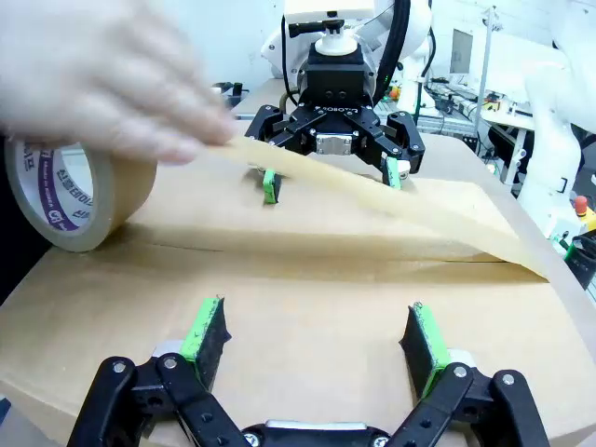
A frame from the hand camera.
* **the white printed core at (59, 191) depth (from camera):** 21 cm.
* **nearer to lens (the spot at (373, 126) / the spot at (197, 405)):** The spot at (197, 405).
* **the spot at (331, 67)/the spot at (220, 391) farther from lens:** The spot at (331, 67).
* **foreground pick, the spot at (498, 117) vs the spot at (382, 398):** The spot at (382, 398).
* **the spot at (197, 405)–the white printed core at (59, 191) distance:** 22 cm.
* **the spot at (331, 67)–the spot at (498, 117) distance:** 164 cm.
